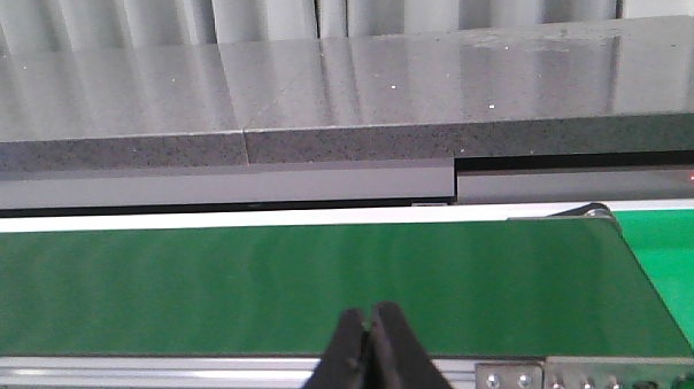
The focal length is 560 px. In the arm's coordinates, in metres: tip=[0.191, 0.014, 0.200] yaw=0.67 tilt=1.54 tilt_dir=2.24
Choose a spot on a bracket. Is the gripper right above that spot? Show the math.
Bracket: pixel (621, 381)
Where the gripper would land: below the image
Error right in the image ≈ 0.116 m
Error up in the image ≈ 0.130 m
Image right, in the arm's axes = (cos(yaw), sin(yaw)) = (cos(0.67), sin(0.67)) = (0.784, 0.621)
Image up, in the arm's axes = (-sin(yaw), cos(yaw)) = (-0.621, 0.784)
Move = error right × image right + error up × image up = 0.116 × (0.784, 0.621) + 0.130 × (-0.621, 0.784) = (0.010, 0.174) m
Goal = tip + move = (0.191, 0.014) + (0.010, 0.174) = (0.201, 0.188) m
Distance to move = √(0.010² + 0.174²) = 0.174 m
Lined up (within 0.02 m)? 0.174 ≥ 0.02, so no
